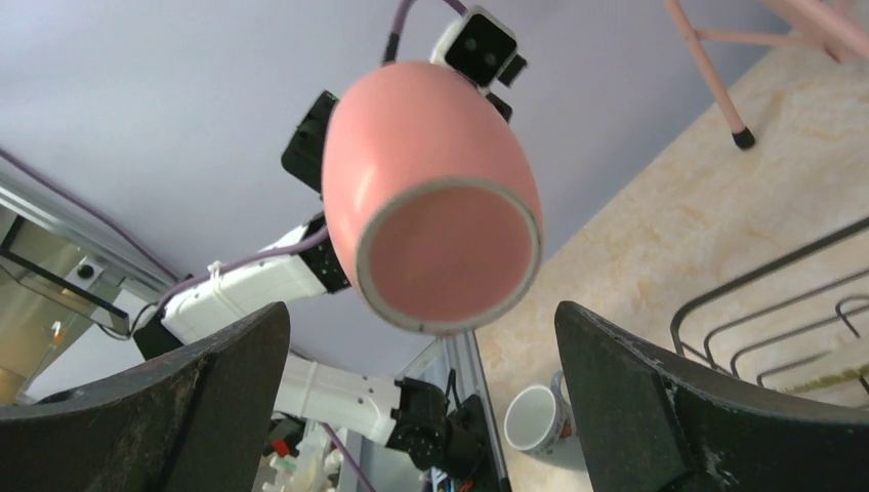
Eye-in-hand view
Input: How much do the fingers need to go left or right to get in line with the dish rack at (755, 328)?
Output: 30.7 centimetres right
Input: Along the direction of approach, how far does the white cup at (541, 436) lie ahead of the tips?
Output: 6.2 centimetres
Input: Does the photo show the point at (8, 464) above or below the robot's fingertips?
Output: below
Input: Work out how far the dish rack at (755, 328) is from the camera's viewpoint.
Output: 41.3 centimetres
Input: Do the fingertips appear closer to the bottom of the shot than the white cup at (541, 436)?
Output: no
